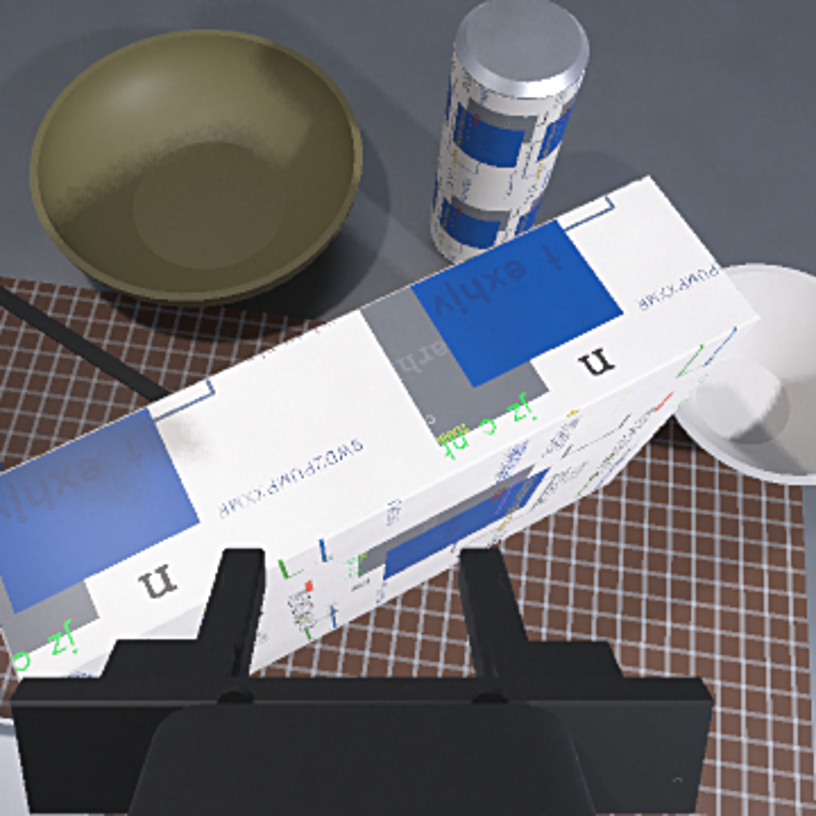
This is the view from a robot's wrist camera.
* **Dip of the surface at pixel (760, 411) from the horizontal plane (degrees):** 0
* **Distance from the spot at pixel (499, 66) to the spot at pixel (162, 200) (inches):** 8
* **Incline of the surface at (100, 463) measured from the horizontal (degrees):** 0
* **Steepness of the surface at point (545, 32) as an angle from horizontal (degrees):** 0
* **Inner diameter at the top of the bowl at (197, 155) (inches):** 6
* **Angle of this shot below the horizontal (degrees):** 68
